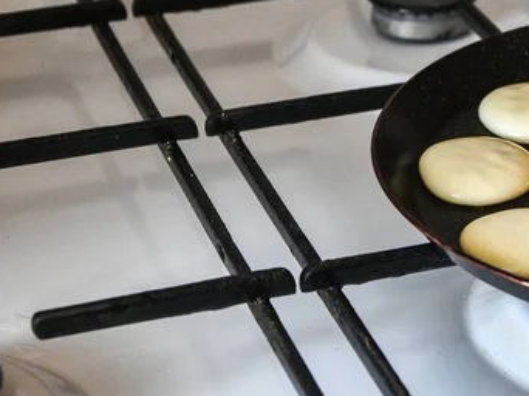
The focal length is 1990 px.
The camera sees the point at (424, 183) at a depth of 91.6 cm.
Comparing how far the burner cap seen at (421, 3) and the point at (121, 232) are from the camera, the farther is the burner cap seen at (421, 3).
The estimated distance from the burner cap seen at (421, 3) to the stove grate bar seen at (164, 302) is 33.4 cm.
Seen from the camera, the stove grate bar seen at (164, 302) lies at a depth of 80.9 cm.
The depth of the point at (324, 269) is 83.1 cm.
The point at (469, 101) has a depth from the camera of 99.3 cm.
